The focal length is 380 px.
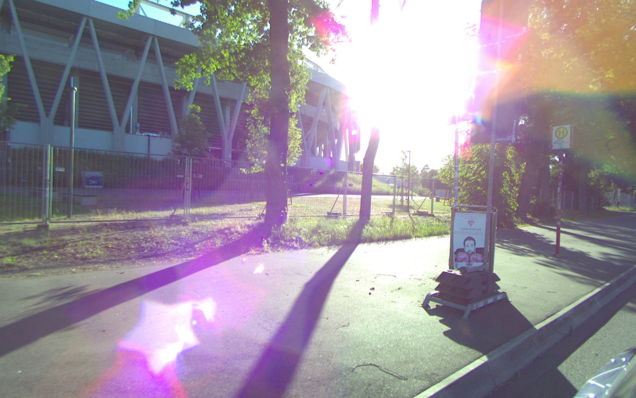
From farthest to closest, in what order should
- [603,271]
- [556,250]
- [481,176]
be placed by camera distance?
[481,176]
[556,250]
[603,271]

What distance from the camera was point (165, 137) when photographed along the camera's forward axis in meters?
53.2

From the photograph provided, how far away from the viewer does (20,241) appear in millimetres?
6645

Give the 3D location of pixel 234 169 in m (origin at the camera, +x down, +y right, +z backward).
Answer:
(-4.17, -12.47, -55.28)

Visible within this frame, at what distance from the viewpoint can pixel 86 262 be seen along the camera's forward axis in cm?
587

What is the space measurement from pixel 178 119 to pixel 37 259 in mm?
17974

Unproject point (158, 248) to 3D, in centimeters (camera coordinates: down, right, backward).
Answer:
(91, -308, -714)

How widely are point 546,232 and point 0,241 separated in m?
16.4

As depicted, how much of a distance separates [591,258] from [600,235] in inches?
284

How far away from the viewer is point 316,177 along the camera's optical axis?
62.3 metres

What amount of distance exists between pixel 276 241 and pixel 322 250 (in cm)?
129

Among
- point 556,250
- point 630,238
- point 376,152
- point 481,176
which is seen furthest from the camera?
point 481,176

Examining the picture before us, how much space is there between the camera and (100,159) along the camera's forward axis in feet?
139

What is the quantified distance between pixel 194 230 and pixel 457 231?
6116 mm

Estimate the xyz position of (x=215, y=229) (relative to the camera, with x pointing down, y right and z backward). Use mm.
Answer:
(737, -2567, -9328)

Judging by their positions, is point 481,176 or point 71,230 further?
point 481,176

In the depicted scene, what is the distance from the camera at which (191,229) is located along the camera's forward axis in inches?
369

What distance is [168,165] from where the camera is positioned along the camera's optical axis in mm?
47592

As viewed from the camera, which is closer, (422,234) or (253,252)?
(253,252)

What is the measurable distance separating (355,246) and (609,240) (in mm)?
9395

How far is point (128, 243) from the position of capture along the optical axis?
7377 millimetres

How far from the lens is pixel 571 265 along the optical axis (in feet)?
25.6

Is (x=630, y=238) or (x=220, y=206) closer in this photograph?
(x=630, y=238)
